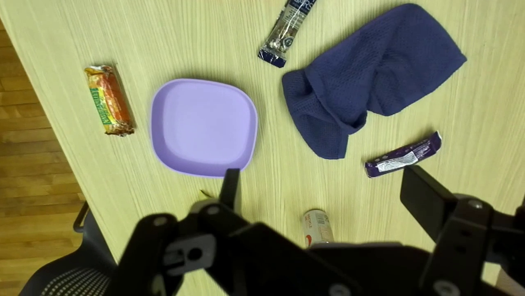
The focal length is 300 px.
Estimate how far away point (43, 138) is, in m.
1.35
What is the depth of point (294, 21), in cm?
45.2
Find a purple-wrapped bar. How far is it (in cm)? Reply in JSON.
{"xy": [409, 154], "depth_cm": 55.8}
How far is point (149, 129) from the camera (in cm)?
52.2
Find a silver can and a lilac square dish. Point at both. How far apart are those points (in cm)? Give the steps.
Silver can: at (316, 226), depth ≈ 59.0 cm
Lilac square dish: at (203, 122), depth ≈ 54.5 cm
Gap in the image plane ≈ 29.4 cm
Depth gap = 59.0 - 54.5 = 4.5 cm
Total distance = √(gap in the image plane² + depth gap²) = √(29.4² + 4.5²) = 29.7 cm
